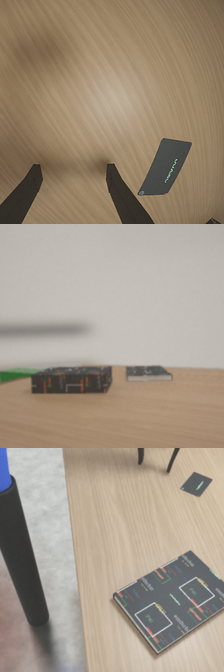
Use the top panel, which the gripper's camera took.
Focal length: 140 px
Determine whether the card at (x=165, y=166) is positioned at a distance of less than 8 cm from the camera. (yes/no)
no

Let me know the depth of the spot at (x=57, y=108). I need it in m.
around 0.127 m

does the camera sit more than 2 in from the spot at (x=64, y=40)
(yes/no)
yes

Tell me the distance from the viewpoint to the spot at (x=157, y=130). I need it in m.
around 0.154 m

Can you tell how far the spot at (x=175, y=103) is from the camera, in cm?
around 15.1 cm

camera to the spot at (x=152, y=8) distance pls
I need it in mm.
around 125 mm

